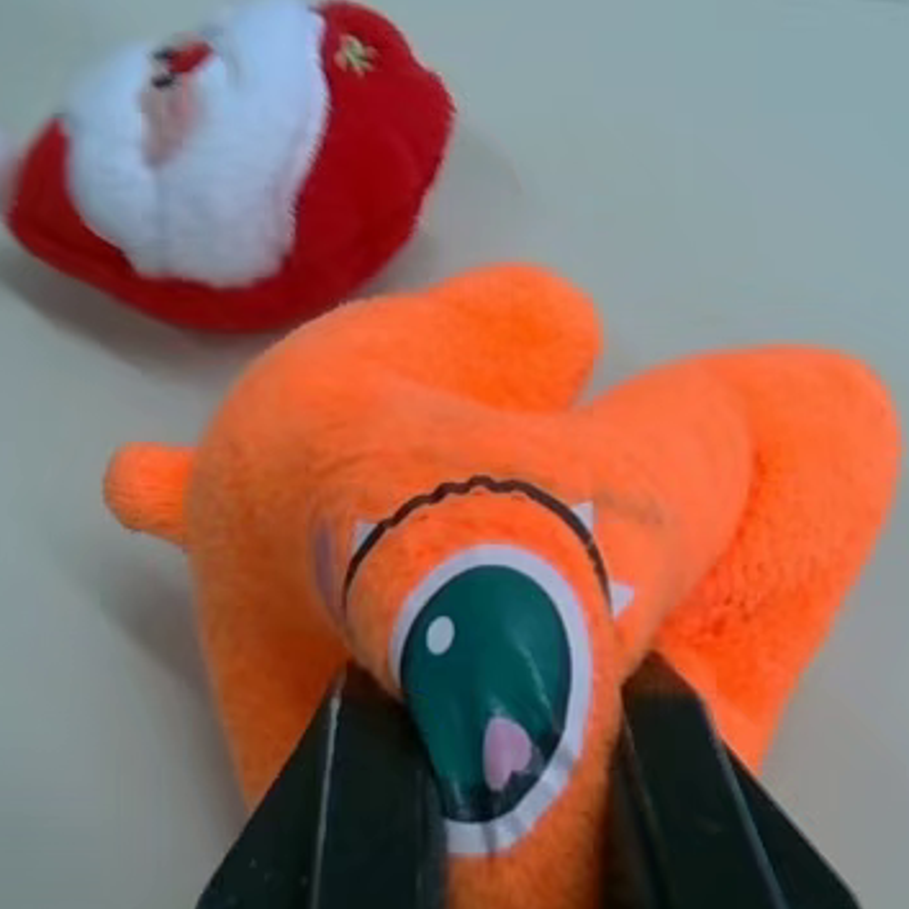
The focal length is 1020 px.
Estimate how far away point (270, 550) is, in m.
0.107
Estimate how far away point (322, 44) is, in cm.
18.1
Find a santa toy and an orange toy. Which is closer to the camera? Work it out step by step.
Santa toy: at (232, 173), depth ~ 17.7 cm
Orange toy: at (404, 502), depth ~ 7.9 cm
Comparison: 7.9 < 17.7
Closer: orange toy
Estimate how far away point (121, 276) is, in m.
0.192
